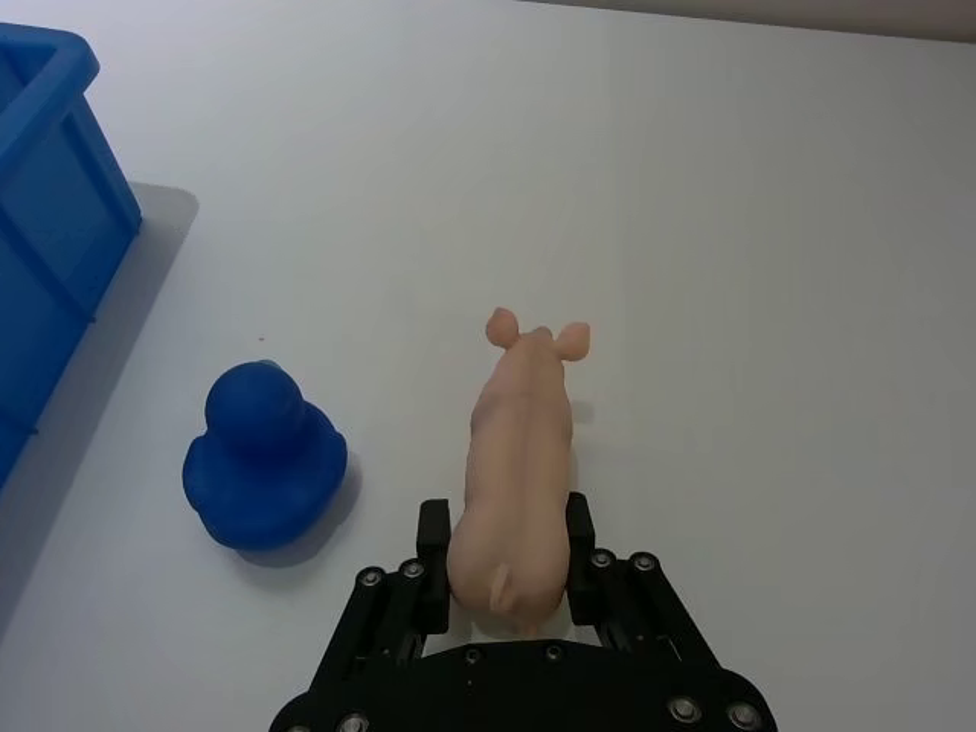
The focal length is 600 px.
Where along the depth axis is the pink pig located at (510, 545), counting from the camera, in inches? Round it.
6 in

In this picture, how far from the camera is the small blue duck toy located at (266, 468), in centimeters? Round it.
17 cm

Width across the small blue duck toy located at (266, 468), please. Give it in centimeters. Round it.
4 cm

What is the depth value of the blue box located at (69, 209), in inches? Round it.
8 in

